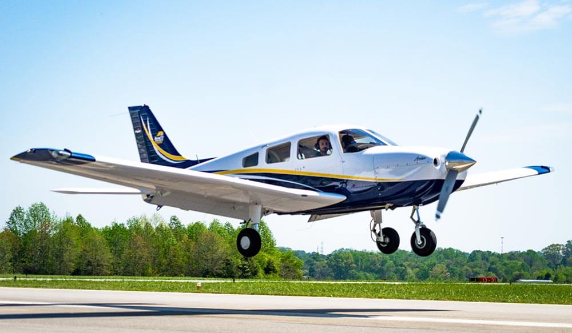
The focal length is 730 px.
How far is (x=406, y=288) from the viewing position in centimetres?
3164

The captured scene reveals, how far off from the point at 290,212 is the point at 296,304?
374 cm

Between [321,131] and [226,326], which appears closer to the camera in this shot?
[226,326]

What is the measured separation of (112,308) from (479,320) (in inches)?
336

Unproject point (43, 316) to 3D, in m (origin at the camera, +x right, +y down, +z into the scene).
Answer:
(-4.55, 2.82, 13.74)

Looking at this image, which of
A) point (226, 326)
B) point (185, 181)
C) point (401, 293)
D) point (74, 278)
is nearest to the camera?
point (226, 326)

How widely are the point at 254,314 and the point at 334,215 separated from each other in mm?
7979

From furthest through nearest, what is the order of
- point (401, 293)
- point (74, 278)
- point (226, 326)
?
point (74, 278)
point (401, 293)
point (226, 326)

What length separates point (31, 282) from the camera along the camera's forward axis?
112 ft

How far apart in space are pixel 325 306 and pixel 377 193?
3.44 meters

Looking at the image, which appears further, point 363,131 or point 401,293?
point 401,293

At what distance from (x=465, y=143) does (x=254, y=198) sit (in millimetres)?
6164

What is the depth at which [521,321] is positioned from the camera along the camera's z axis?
1358 cm

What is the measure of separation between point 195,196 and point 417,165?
6.81 meters

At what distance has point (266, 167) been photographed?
21891mm

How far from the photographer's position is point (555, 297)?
83.5ft

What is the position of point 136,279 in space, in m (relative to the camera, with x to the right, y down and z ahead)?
(-9.75, 7.41, 47.97)

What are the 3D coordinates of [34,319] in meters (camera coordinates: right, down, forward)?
(-4.49, 2.73, 13.08)

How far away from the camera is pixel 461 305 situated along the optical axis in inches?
787

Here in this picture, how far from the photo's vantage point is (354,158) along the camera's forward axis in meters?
20.1

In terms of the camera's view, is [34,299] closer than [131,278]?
Yes

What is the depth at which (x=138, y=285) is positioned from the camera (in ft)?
103

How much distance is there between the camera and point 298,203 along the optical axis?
21.2 metres
